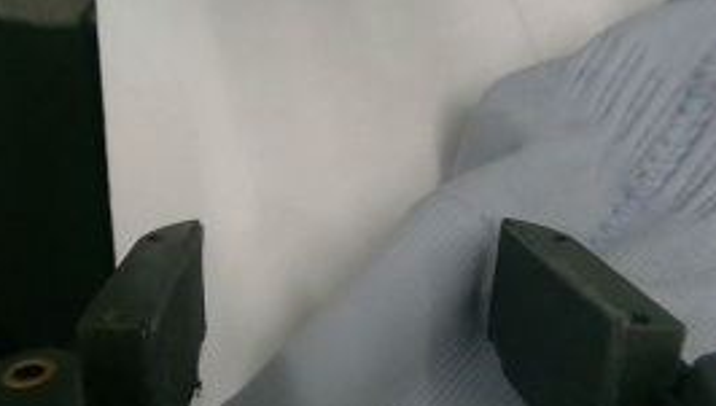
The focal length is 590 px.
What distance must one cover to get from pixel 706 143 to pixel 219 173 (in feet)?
0.318

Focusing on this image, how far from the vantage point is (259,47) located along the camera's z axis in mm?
152

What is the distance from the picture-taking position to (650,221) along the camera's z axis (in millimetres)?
102

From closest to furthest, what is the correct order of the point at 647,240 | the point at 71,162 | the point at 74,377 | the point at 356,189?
the point at 74,377
the point at 647,240
the point at 356,189
the point at 71,162

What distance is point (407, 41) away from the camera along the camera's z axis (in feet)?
0.507

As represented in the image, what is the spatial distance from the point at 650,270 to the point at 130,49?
0.129 m

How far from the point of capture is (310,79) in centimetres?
14.9

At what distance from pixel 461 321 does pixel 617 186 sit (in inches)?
1.41

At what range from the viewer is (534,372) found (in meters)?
0.084

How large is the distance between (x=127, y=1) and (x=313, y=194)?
0.077 metres

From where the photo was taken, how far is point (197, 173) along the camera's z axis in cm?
13.7

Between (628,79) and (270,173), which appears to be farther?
(270,173)

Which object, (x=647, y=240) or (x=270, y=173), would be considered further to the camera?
(x=270, y=173)

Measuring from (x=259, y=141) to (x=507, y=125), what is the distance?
60mm

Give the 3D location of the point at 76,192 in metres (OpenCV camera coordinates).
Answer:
(-0.115, -0.005, 0.229)

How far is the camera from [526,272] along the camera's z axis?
86mm

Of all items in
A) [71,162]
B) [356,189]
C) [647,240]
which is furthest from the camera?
[71,162]

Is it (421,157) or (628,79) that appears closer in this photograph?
(628,79)

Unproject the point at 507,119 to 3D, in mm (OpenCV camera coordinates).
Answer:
(27, -15, 111)

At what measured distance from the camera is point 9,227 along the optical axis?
21.9 centimetres

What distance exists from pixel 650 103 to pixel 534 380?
0.178 feet

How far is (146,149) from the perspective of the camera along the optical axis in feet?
0.457

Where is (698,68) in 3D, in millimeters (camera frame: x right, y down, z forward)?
(58, -23, 108)
